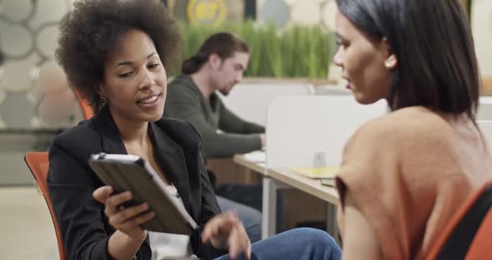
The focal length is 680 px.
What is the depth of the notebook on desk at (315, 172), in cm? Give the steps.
Edges: (293, 170), (338, 169)
Actual span ~ 16.8 cm
Apparent span = sqrt((338 - 293)**2 + (170 - 169)**2) = 45 px
Distance = focal length * actual span / apparent span = 680 * 16.8 / 45 = 253.9 cm
